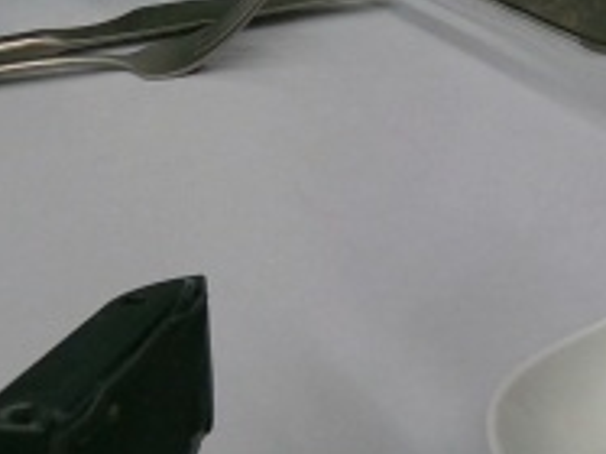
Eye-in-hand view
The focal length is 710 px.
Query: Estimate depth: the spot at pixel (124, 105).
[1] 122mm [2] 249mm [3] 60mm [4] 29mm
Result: [2]
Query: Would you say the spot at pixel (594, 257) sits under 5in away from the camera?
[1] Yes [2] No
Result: [2]
